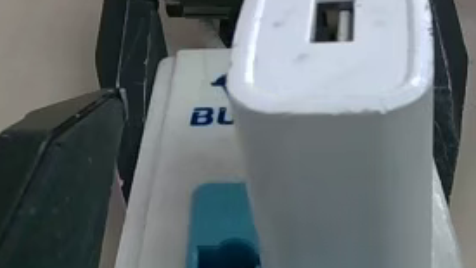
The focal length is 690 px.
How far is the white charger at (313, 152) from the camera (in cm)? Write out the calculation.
Physical span ≈ 2.3 cm
Endpoints: (243, 152), (431, 152)
Apparent span = 431 - 243 = 188 px
Distance from the camera = focal length · physical span / apparent span = 690 · 2.3 / 188 = 8.4 cm
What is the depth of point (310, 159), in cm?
7.9
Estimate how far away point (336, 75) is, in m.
0.081
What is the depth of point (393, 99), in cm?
7.6
